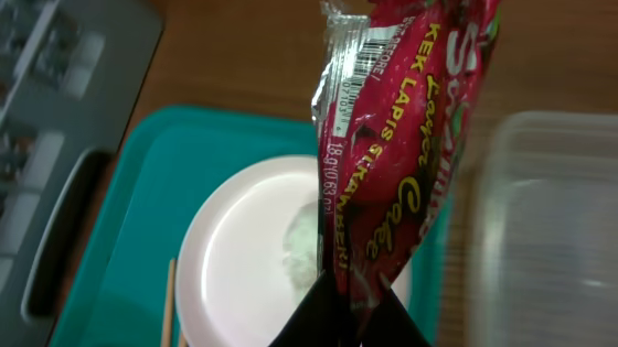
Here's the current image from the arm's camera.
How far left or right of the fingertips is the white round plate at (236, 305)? I'd say 93 millimeters to the left.
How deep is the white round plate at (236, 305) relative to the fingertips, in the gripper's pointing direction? Close to 140 millimeters.
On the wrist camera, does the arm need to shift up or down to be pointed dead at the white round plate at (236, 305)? Looks like down.
